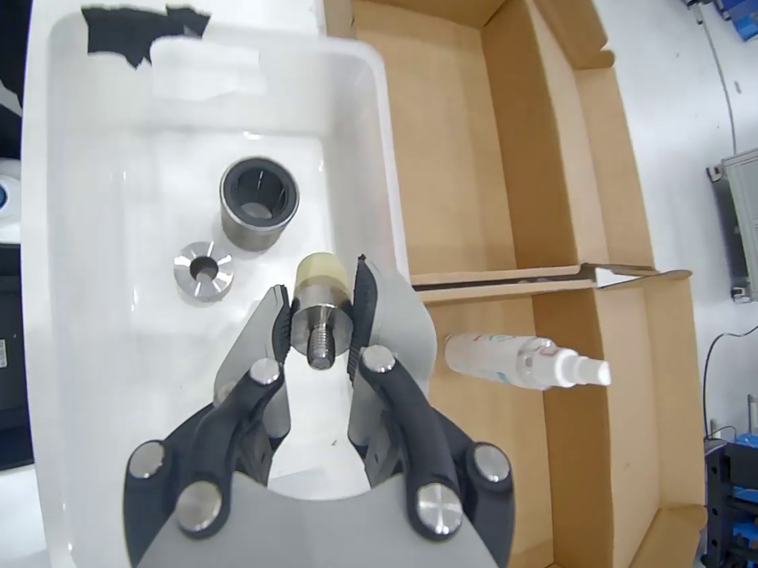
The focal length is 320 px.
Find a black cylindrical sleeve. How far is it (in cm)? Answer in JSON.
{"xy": [258, 203], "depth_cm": 25.4}
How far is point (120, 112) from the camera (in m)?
0.236
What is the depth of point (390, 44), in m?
0.330
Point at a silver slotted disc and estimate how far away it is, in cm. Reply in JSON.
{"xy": [204, 271], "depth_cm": 22.0}
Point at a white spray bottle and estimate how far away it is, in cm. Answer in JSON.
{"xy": [517, 361], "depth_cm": 23.2}
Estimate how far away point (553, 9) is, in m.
0.340
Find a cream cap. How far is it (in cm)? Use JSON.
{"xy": [317, 308], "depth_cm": 11.3}
